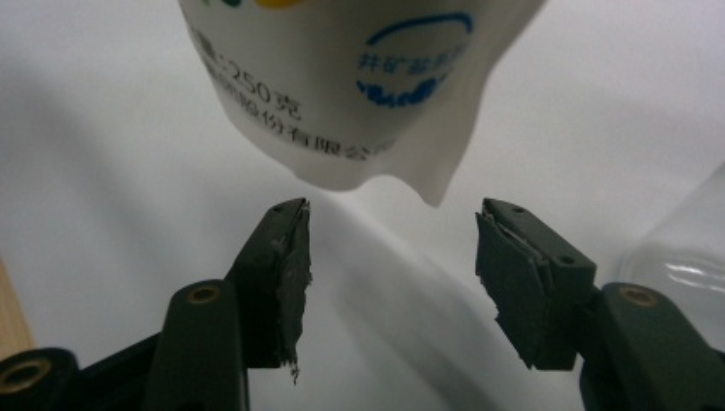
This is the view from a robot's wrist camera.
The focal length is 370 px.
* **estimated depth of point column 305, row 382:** 4.2 inches
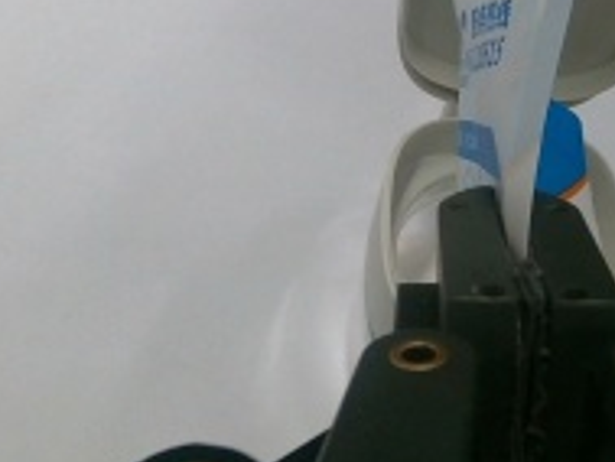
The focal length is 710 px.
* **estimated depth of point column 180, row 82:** 13.8 inches
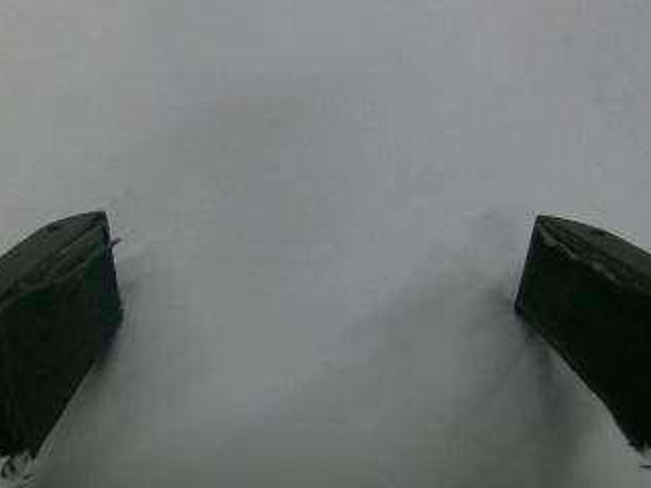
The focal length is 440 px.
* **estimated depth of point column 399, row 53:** 5.3 inches
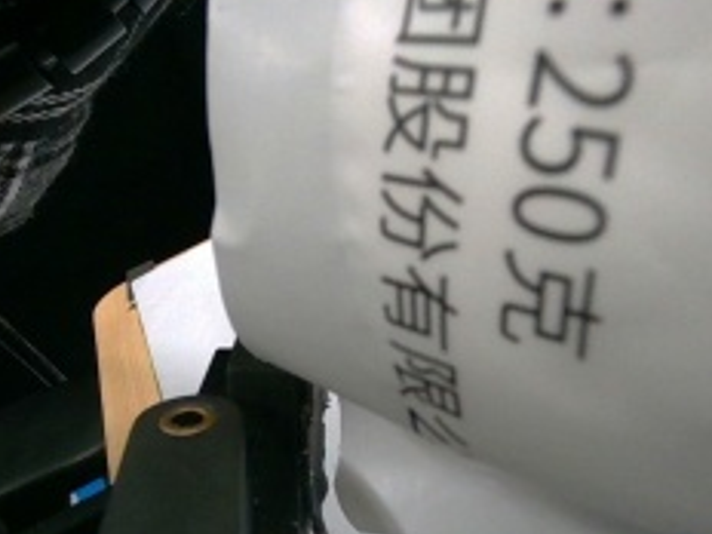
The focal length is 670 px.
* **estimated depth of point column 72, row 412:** 15.7 inches
